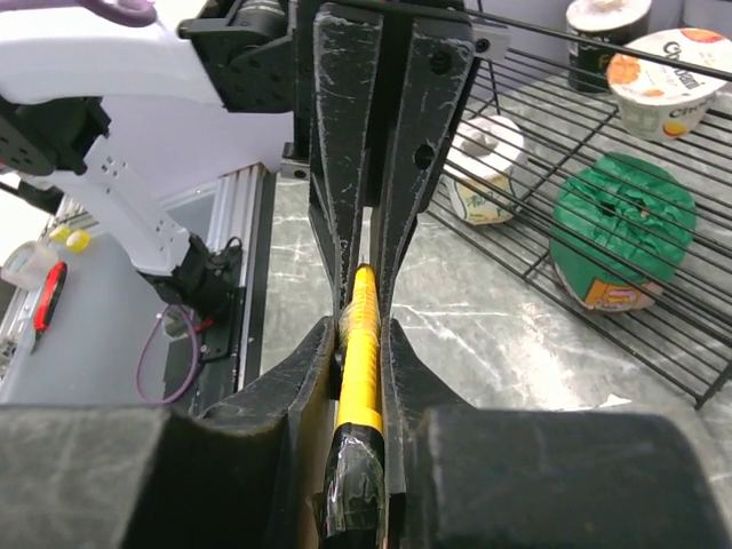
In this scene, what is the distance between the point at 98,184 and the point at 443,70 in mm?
414

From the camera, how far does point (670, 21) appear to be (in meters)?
0.657

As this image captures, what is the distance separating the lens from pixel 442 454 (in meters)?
0.032

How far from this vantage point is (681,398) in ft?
1.393

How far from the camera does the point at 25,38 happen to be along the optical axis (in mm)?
288

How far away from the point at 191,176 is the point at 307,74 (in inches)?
31.54

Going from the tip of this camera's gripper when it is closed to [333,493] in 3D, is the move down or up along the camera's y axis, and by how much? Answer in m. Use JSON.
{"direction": "down", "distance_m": 0.024}

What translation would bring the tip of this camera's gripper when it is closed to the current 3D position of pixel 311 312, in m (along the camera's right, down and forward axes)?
(-0.083, 0.039, 0.487)

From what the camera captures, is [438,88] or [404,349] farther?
[438,88]

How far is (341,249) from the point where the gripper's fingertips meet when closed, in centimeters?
3.7

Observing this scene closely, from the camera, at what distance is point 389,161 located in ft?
0.557

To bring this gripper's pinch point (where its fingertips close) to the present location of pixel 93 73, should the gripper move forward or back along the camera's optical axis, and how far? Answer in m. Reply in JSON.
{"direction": "forward", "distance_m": 0.151}

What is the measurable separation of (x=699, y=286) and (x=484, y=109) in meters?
0.408

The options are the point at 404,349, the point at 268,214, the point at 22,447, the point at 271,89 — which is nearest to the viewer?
the point at 22,447

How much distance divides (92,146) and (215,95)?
213 millimetres

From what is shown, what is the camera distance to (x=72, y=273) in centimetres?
90.6

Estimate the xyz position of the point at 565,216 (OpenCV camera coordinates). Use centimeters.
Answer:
(18.0, -5.2, 42.3)

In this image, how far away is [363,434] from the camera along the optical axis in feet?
0.304

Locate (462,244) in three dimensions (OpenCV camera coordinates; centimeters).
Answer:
(11.8, -3.7, 60.4)

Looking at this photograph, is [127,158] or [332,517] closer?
[332,517]

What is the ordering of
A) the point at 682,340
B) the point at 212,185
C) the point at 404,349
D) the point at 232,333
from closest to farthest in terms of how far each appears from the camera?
the point at 404,349 → the point at 682,340 → the point at 232,333 → the point at 212,185

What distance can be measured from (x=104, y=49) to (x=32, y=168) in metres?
0.171

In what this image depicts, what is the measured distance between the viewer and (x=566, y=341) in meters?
0.490

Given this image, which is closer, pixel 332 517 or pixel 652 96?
pixel 332 517

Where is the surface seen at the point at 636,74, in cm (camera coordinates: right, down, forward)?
(23.1, -17.4, 39.2)

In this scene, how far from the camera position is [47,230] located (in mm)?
1028

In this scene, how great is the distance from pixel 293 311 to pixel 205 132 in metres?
0.387
